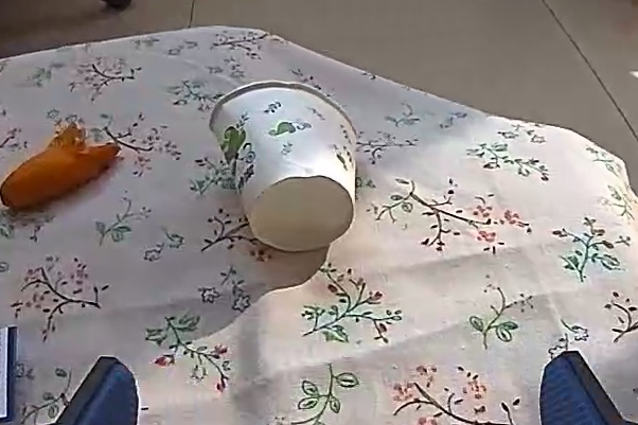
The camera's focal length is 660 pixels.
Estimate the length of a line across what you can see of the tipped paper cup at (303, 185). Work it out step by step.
Actual span ≈ 9.9 cm
Endpoints: (263, 80), (327, 248)
Span in pixels = √((327 - 263)² + (248 - 80)²) = 180 px
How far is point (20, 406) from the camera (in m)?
0.279
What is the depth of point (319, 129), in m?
0.335
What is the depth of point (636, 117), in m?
0.809
